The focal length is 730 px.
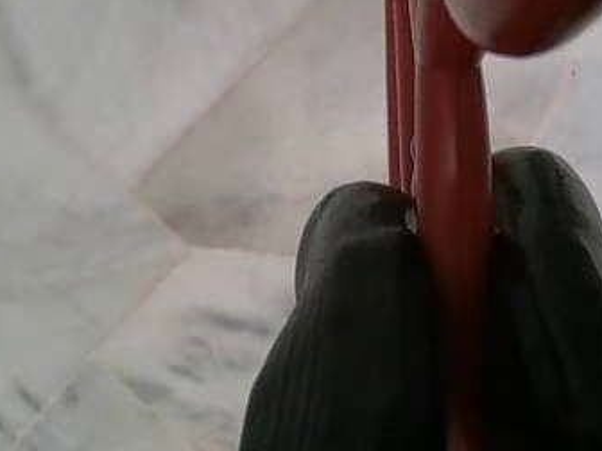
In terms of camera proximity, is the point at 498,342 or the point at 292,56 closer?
the point at 498,342

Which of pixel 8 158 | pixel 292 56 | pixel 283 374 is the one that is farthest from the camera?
pixel 8 158

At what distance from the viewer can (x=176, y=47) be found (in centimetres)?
66.1

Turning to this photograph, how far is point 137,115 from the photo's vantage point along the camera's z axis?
0.71 m

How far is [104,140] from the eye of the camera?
2.420 feet

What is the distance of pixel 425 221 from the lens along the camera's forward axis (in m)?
0.07

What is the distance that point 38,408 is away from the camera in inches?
38.59

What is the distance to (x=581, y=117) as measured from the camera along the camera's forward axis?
605mm

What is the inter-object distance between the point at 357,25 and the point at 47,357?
1.920 ft

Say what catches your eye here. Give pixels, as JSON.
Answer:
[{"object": "red hanger", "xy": [427, 6]}]

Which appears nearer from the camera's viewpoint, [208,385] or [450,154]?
[450,154]

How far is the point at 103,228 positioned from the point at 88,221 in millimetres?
17

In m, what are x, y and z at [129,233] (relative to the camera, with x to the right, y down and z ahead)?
(-0.175, 0.007, 0.785)

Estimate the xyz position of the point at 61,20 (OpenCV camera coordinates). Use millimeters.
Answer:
(-218, -190, 683)

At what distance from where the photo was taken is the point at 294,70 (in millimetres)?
639

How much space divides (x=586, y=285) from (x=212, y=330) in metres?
0.79

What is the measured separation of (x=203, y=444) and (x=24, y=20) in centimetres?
54.6

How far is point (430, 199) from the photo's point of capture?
75mm
